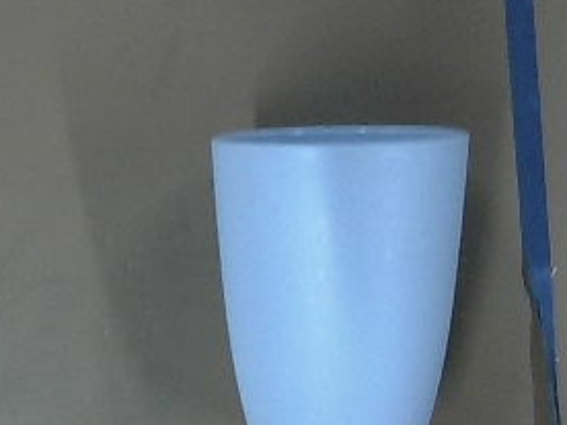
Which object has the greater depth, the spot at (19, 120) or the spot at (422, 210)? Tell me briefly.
The spot at (19, 120) is further away.

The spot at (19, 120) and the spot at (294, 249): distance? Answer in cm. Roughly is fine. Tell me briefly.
It comes to 11 cm.

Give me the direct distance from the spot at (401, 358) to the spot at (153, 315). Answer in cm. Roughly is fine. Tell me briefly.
It comes to 10 cm.

